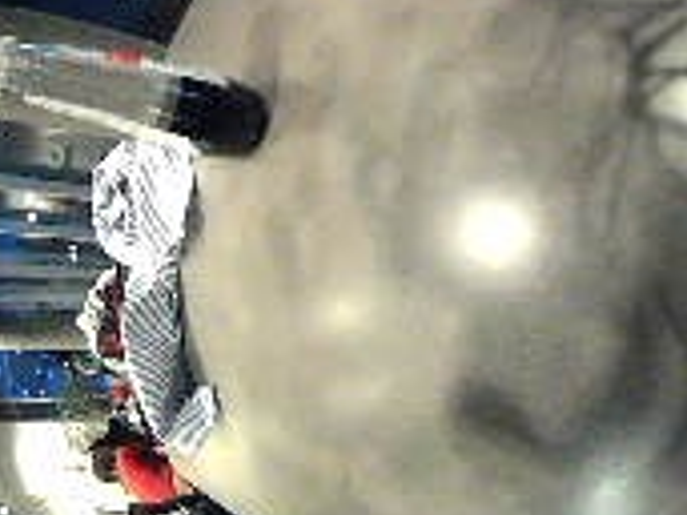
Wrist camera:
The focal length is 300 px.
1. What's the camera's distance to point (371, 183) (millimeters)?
119
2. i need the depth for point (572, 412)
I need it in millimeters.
66
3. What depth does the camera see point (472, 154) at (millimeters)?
87
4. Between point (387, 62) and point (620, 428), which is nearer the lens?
point (620, 428)
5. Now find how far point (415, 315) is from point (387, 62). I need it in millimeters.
105
